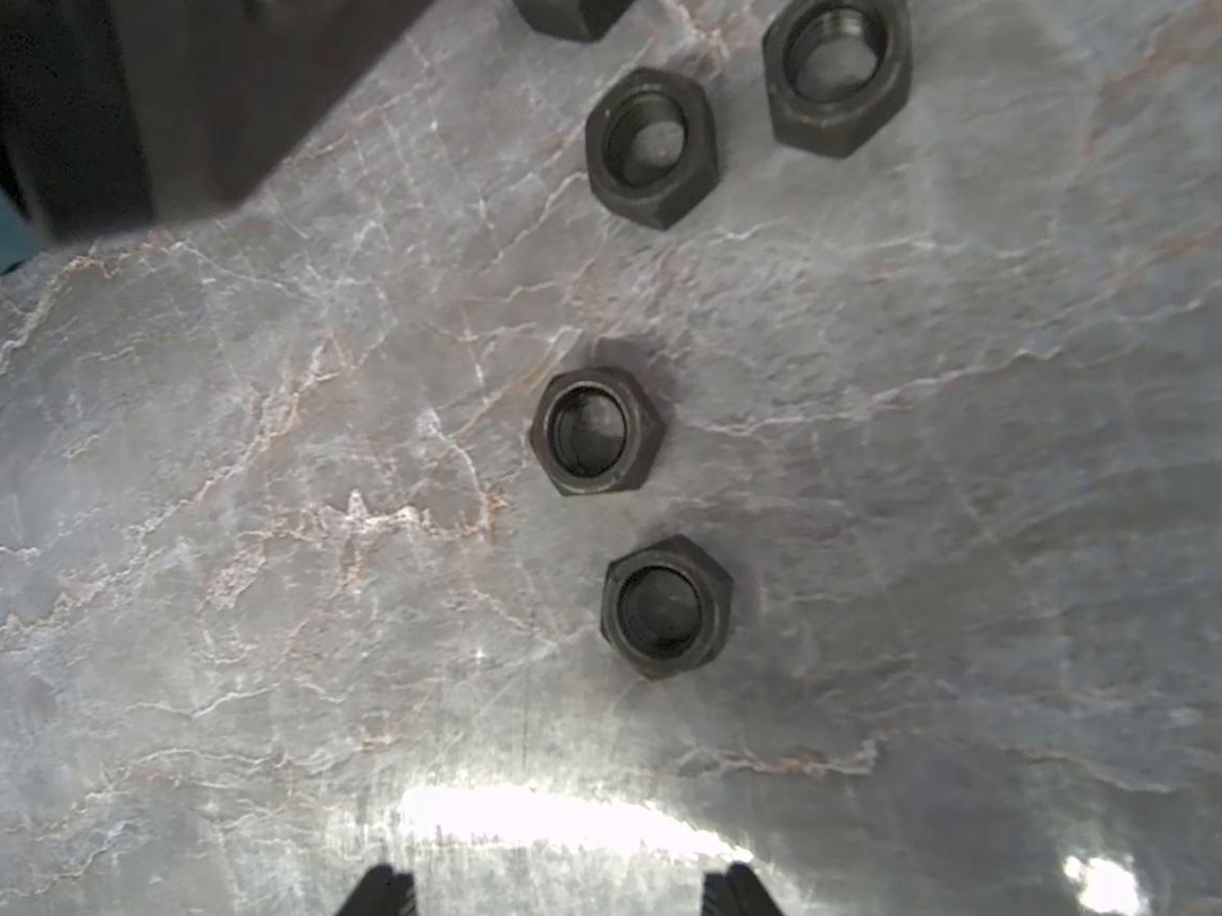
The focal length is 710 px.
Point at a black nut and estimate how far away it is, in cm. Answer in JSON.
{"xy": [838, 41], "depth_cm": 11.5}
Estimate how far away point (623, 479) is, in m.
0.123
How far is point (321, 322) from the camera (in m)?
0.156
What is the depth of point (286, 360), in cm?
16.0
